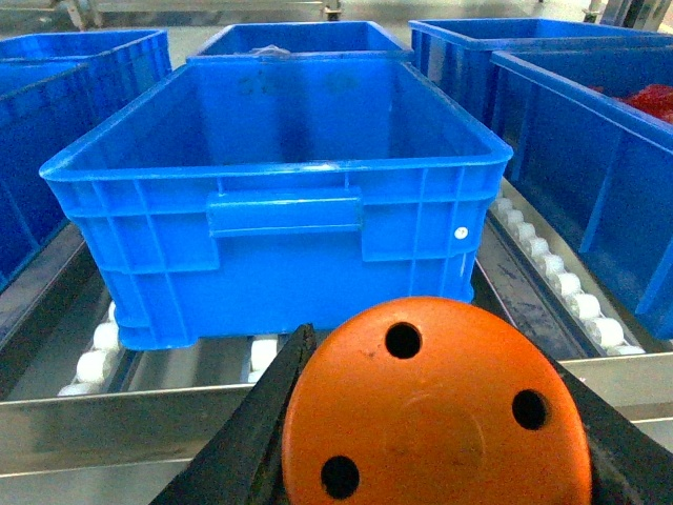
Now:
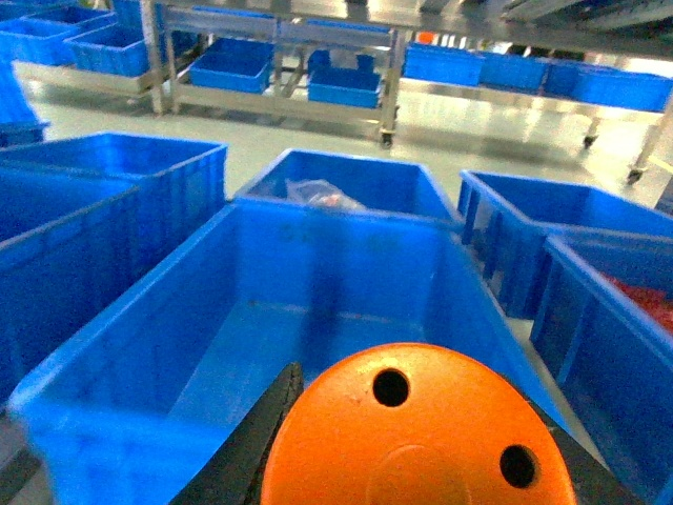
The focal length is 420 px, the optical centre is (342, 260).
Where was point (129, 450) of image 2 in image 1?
[149, 197]
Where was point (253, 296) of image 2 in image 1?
[227, 158]
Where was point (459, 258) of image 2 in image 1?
[410, 73]
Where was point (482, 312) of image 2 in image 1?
[432, 99]
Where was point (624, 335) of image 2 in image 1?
[560, 108]
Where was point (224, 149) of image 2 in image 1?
[164, 35]
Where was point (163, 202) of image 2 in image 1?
[116, 85]
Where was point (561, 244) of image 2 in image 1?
[506, 54]
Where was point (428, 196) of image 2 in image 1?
[380, 42]
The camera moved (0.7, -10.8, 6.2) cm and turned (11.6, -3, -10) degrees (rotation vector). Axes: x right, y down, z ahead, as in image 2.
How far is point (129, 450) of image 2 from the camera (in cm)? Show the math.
In image 1: (149, 197)
Lens distortion: small
Corrected for the turn = (149, 197) rotated by (-11.6, 3, 10) degrees = (184, 253)
Parallax in y = 253 - 450 = -197 px
Pixels from centre = 253 - 260 = -7 px
Depth = (focal length * move down - pixels from centre * move ahead) / parallax = (420 * (-10.8) - (-7) * 6.2) / (-197) = (-4536 - (-43.4)) / (-197) = -4492.6 / (-197) = 22.8 cm
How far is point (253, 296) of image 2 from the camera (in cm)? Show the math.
In image 1: (227, 158)
Lens distortion: small
Corrected for the turn = (227, 158) rotated by (-11.6, 3, 10) degrees = (265, 230)
Parallax in y = 230 - 296 = -66 px
Pixels from centre = 230 - 260 = -30 px
Depth = (focal length * move down - pixels from centre * move ahead) / parallax = (420 * (-10.8) - (-30) * 6.2) / (-66) = (-4536 - (-186)) / (-66) = -4350 / (-66) = 65.9 cm
